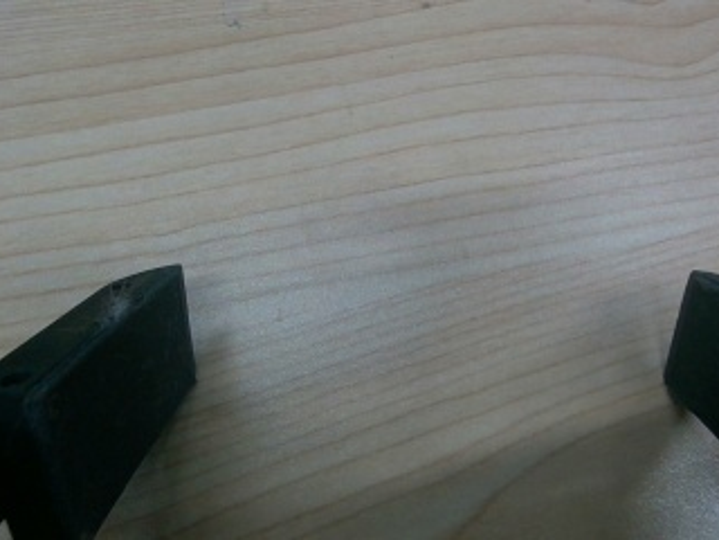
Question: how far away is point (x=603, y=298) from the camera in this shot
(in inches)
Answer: It's roughly 4.2 in from the lens.

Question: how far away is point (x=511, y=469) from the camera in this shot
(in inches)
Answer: It's roughly 3.7 in from the lens.

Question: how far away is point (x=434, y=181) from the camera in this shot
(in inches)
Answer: It's roughly 4.8 in from the lens.

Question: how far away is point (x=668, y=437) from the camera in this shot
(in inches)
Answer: It's roughly 3.7 in from the lens.

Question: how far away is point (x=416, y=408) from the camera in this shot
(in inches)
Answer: It's roughly 3.9 in from the lens.

